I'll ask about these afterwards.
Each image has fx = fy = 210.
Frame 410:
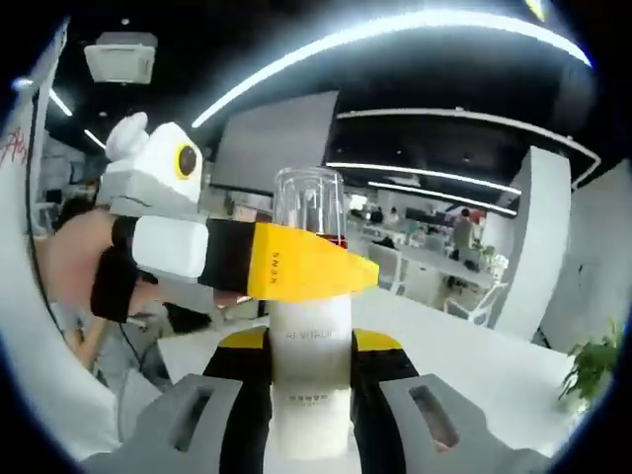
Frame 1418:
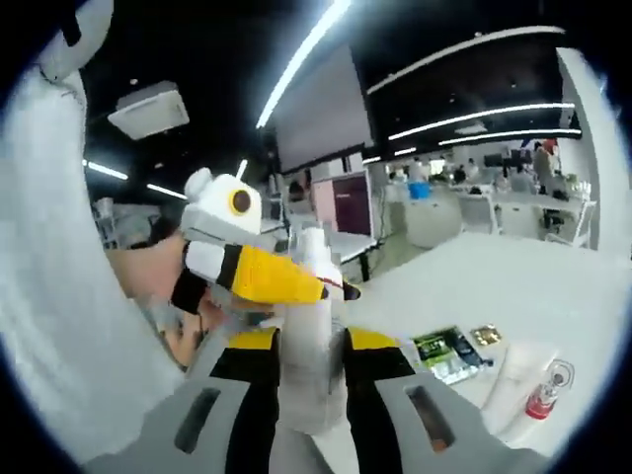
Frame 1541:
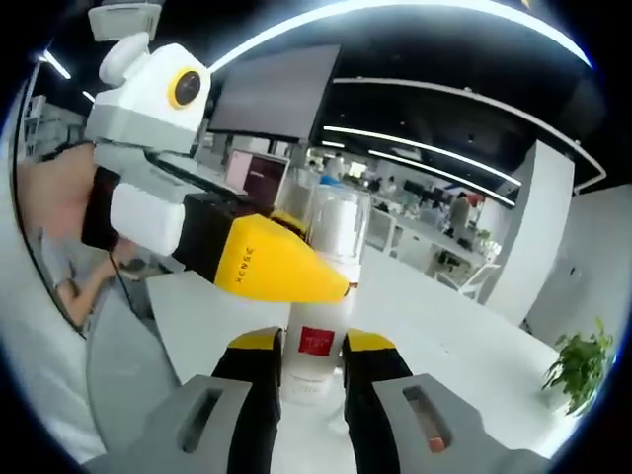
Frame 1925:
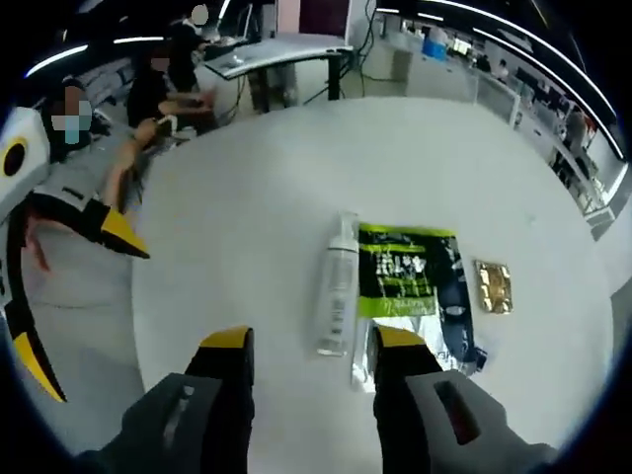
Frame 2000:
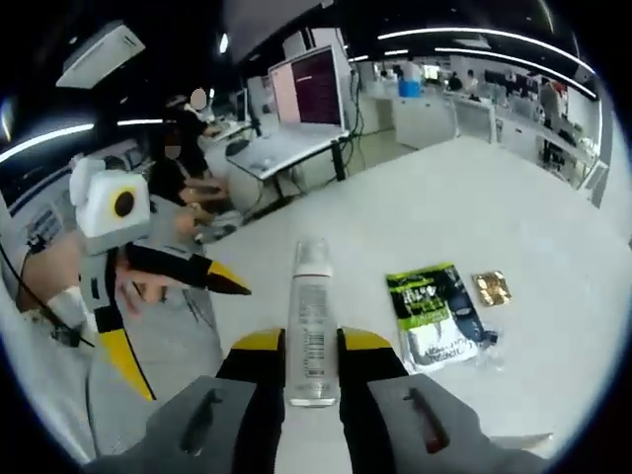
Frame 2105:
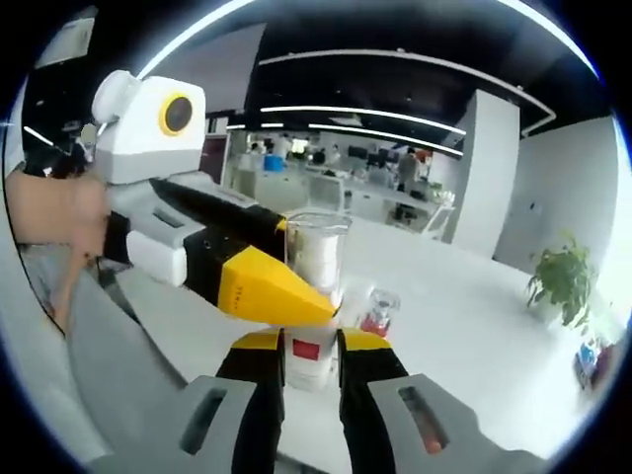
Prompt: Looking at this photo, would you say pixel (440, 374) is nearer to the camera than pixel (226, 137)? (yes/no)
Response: Yes.

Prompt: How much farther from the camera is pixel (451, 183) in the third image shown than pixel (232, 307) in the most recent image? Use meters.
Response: 4.046 m.

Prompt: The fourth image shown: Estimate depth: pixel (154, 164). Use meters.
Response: 0.311 m.

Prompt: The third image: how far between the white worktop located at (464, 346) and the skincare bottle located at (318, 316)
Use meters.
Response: 0.748 m.

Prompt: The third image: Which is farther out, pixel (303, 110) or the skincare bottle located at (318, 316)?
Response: Pixel (303, 110).

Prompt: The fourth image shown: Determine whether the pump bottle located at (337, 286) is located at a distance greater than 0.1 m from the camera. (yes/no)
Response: Yes.

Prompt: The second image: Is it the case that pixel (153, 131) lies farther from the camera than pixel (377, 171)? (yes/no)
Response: No.

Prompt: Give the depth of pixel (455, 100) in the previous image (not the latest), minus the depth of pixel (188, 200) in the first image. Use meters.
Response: 1.052 m.

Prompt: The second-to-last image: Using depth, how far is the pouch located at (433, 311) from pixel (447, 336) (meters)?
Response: 0.043 m.

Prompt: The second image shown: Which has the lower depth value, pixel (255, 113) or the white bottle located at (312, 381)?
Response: The white bottle located at (312, 381).

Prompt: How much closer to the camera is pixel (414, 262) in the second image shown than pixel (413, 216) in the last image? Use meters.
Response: 2.596 m.

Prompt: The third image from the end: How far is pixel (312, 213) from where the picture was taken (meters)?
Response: 0.226 m.

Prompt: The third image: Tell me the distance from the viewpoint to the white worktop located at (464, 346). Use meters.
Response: 0.509 m.

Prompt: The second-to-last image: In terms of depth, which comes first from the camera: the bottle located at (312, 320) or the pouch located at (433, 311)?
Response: The bottle.

